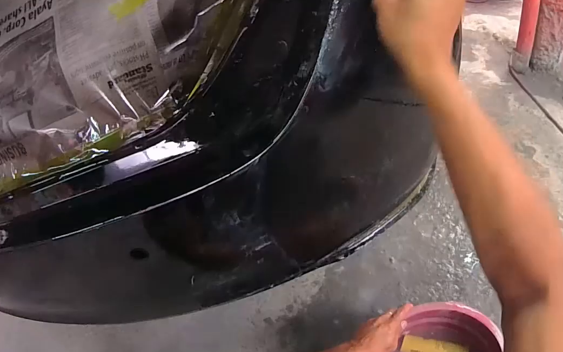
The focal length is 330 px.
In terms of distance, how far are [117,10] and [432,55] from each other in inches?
11.97

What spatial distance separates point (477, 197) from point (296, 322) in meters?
0.699

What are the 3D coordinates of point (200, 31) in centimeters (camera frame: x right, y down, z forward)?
(-8.6, -14.1, 30.5)

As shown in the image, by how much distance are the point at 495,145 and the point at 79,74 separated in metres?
0.394

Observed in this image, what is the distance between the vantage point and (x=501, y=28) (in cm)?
158.7

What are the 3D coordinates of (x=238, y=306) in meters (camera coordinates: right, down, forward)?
(-0.131, 0.374, 0.894)

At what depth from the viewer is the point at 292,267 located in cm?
46.4

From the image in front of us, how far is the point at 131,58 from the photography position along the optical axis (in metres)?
0.298

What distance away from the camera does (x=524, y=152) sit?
1031 millimetres

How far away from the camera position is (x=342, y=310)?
80.4 centimetres

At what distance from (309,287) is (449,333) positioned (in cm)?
41.4

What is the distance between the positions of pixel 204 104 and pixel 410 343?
0.598 meters

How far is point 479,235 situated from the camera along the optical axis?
236mm

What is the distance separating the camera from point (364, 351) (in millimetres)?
489

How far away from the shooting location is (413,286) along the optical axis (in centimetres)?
80.3

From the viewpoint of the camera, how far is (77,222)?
31.3 centimetres

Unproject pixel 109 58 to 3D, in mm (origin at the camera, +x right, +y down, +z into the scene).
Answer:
(-180, -111, 291)
